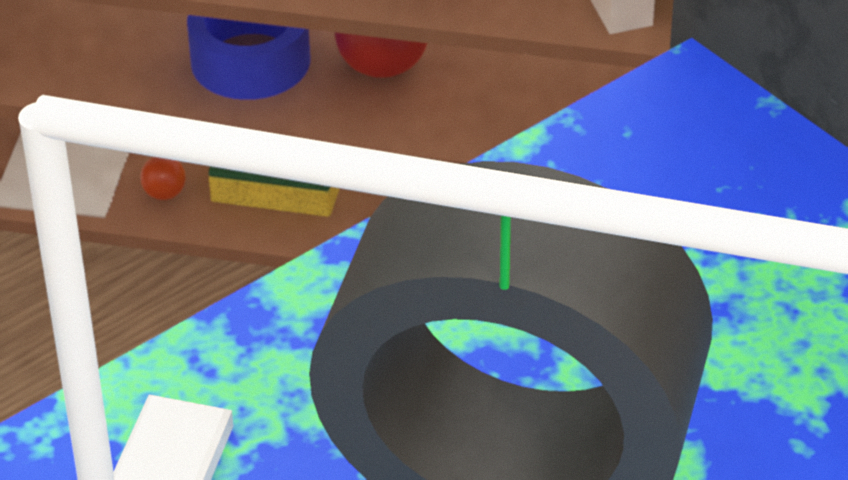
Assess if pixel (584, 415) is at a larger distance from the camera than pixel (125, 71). no
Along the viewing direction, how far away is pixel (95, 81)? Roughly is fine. about 2.2 metres
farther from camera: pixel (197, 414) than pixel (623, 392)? yes
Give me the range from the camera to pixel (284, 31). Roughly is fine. about 2.2 metres
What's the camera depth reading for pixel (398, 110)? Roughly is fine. about 2.2 metres
